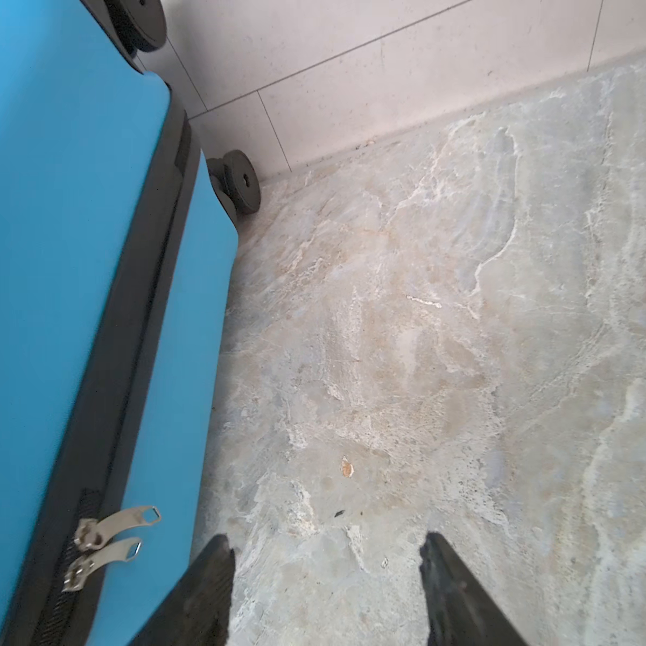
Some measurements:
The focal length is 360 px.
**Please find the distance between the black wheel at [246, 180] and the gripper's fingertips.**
0.364 metres

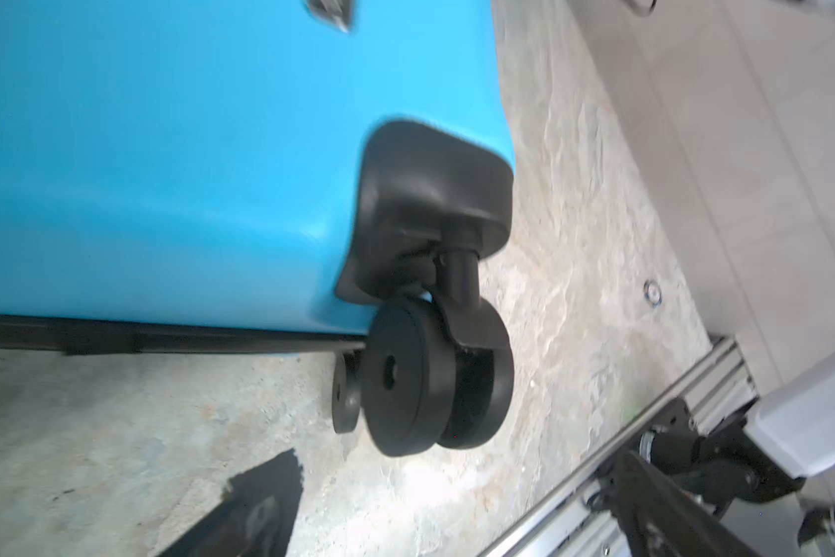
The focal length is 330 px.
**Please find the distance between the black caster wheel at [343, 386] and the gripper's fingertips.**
0.183 metres

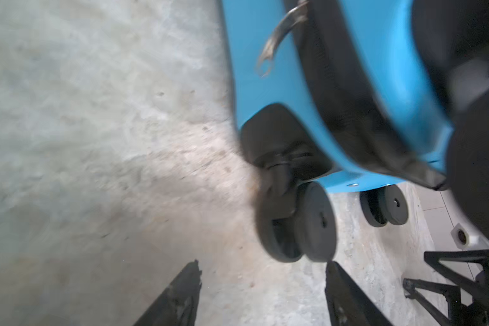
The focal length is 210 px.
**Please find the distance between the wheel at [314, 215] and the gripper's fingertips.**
0.079 metres

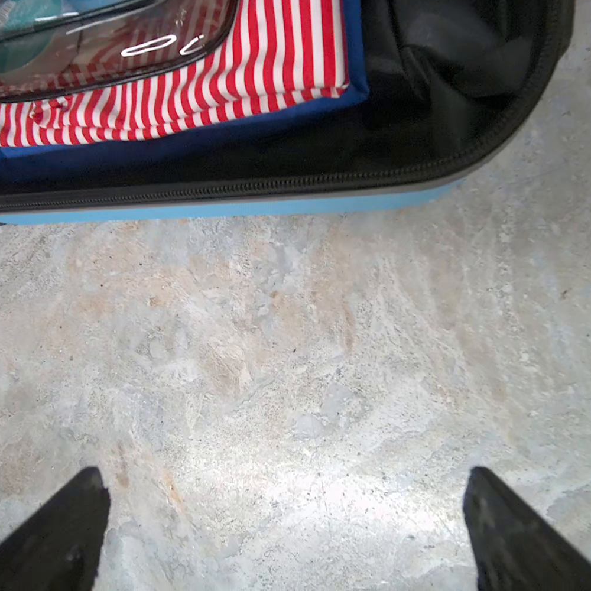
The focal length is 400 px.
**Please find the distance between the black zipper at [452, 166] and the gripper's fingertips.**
0.106 metres

